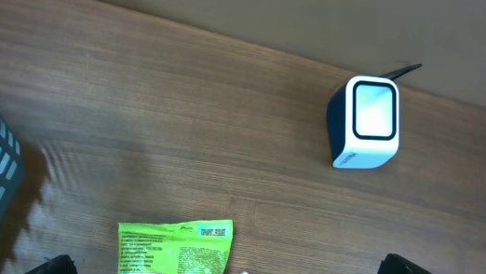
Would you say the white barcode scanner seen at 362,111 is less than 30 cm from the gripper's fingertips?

No

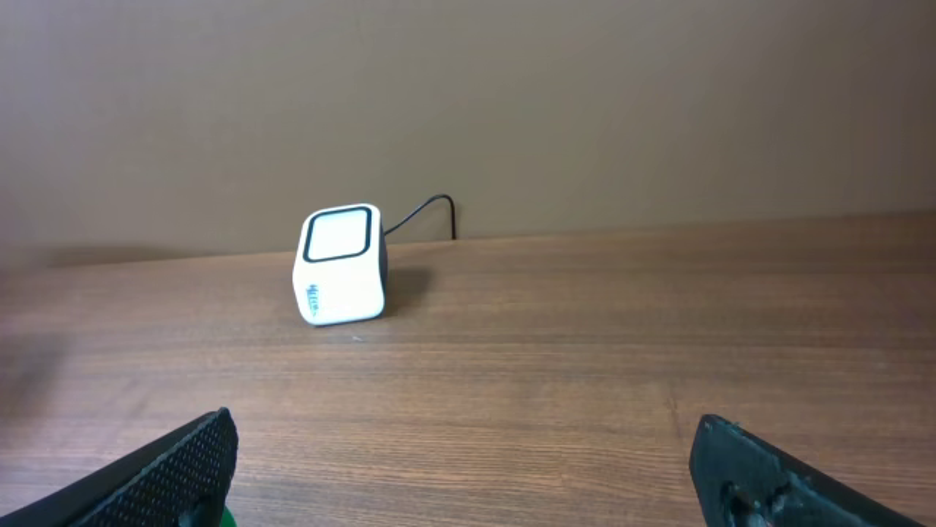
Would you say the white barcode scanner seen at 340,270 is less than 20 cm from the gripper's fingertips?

No

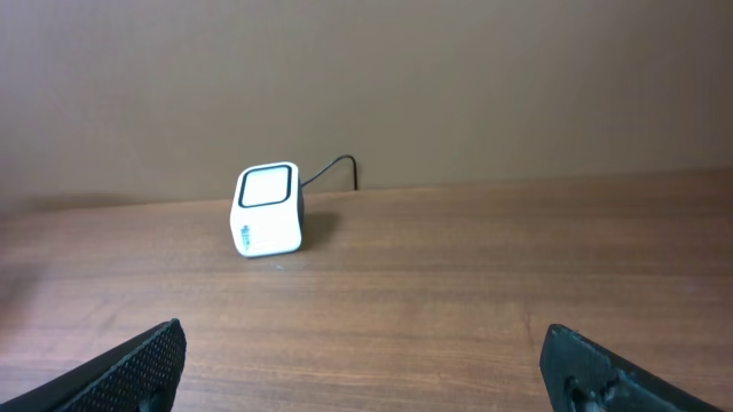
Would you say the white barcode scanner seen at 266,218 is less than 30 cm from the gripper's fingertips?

No

